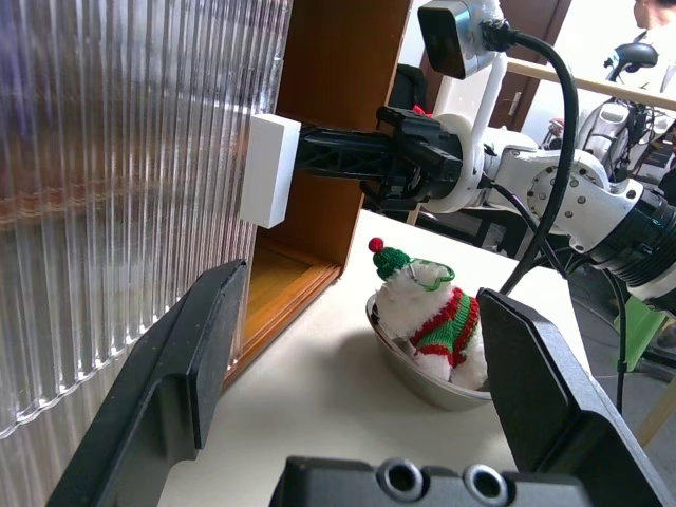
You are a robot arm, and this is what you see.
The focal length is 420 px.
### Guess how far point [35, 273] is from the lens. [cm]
It's roughly 12.7 centimeters from the lens.

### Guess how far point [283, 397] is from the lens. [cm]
It's roughly 31.8 centimeters from the lens.

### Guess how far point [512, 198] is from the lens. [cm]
It's roughly 28.5 centimeters from the lens.

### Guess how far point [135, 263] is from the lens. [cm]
It's roughly 16.7 centimeters from the lens.

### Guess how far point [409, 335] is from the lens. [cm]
It's roughly 33.9 centimeters from the lens.

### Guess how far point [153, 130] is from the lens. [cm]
It's roughly 15.0 centimeters from the lens.

